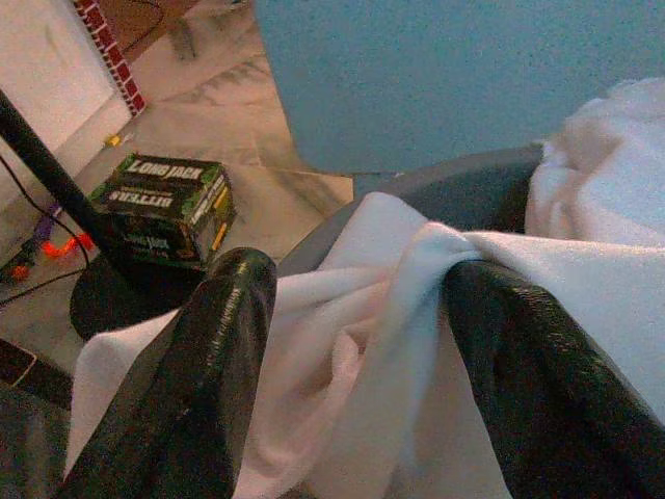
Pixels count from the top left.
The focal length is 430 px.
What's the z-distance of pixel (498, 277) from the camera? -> It's roughly 3.1 inches from the lens.
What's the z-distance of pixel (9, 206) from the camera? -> It's roughly 40.0 inches from the lens.
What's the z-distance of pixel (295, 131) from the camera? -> It's roughly 16.0 inches from the lens.
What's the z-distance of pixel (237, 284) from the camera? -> It's roughly 3.1 inches from the lens.
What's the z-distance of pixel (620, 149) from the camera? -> It's roughly 6.8 inches from the lens.
